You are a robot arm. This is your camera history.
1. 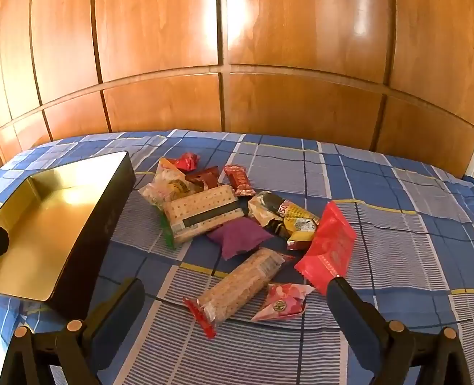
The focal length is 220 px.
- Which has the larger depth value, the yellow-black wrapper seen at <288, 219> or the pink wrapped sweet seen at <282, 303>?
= yellow-black wrapper
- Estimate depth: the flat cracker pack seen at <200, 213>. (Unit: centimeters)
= 25.5
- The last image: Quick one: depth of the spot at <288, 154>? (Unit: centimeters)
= 43.0
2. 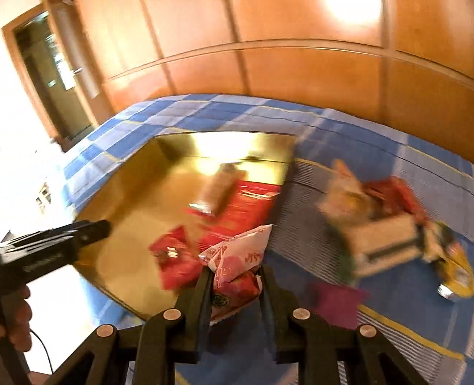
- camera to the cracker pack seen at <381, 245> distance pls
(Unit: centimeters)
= 17.9
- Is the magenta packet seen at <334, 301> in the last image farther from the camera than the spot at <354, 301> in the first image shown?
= Yes.
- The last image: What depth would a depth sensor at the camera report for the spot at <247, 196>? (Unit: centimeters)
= 27.6
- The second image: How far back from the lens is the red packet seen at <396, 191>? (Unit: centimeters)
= 22.8
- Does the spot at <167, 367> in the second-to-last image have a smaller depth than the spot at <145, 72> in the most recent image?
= Yes.
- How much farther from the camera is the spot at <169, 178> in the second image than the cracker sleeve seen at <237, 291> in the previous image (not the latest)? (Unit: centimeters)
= 19.9
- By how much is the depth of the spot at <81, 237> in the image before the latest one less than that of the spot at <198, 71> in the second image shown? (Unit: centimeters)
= 49.4
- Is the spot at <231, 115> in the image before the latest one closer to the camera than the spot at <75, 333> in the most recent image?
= No.
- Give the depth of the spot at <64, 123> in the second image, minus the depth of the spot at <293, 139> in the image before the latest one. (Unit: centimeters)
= 250.4
